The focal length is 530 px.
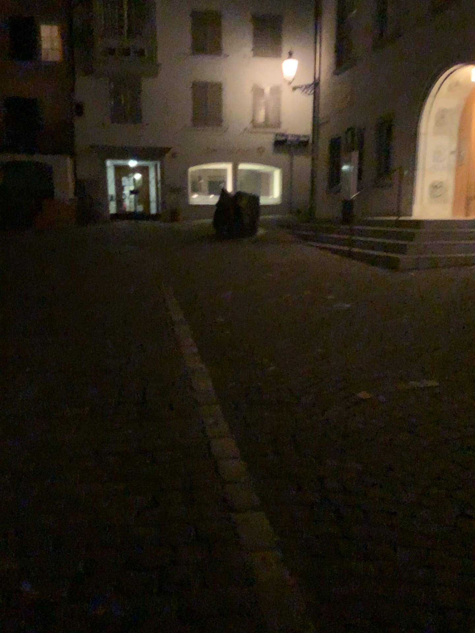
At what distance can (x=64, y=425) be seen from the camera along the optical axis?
285 cm

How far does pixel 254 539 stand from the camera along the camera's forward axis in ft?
6.58

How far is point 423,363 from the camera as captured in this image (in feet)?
12.8

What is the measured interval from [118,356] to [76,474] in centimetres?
168

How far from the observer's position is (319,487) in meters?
2.36

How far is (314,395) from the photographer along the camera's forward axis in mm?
3359

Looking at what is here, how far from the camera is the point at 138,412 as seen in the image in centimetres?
305

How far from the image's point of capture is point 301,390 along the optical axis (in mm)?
3434

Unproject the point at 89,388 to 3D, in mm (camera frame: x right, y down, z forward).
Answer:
(-935, 499, 3357)

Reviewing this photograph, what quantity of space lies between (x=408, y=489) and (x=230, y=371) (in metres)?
1.70

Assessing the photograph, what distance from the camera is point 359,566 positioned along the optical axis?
1.85 meters

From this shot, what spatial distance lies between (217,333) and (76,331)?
1209 millimetres

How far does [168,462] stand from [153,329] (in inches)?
90.6

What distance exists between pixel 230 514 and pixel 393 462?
0.89m

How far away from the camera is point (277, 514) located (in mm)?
2154

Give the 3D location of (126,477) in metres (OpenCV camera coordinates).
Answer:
(-0.49, 0.75, 2.36)

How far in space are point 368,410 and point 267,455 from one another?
82 cm

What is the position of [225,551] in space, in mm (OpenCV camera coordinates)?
(-42, 884, 1933)
